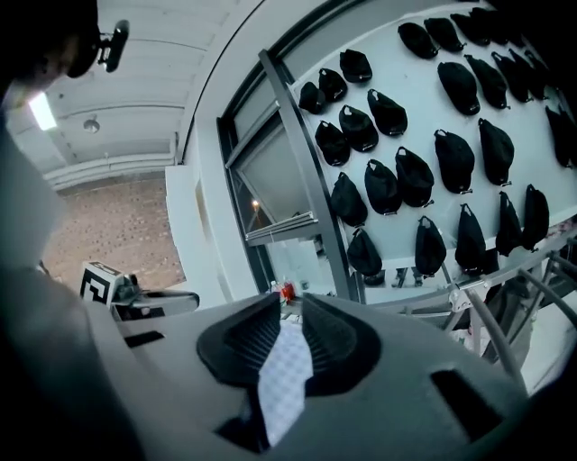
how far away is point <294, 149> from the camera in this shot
70.5 centimetres

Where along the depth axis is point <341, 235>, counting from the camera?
67.3 centimetres

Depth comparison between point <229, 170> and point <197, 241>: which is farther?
Point <229, 170>

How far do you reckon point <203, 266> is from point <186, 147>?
187.0 centimetres

